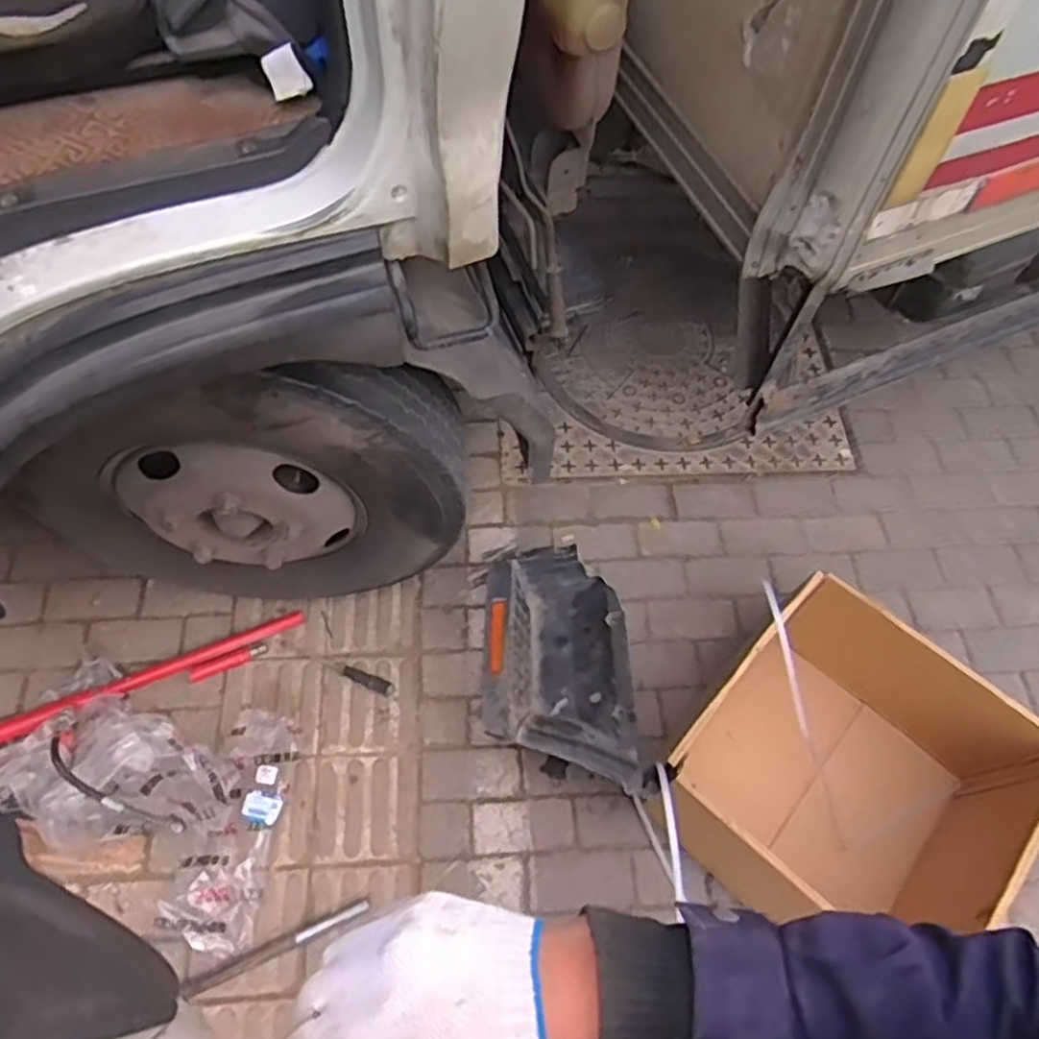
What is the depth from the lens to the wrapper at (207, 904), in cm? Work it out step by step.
Edges: (216, 837), (216, 961)
Actual size across the line of sight ≈ 21.9 cm
Size in the image = 961 − 837 = 124 px
Focal length ≈ 760 px
Distance from the camera = focal length × actual size ÷ size in the image = 760 × 21.9 ÷ 124 = 134.2 cm
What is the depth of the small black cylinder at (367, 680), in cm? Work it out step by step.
Edges: (341, 670), (394, 692)
Actual size across the line of sight ≈ 11.6 cm
Size in the image = √((394 − 341)² + (692 − 670)²) = 57 px
Distance from the camera = focal length × actual size ÷ size in the image = 760 × 11.6 ÷ 57 = 154.7 cm
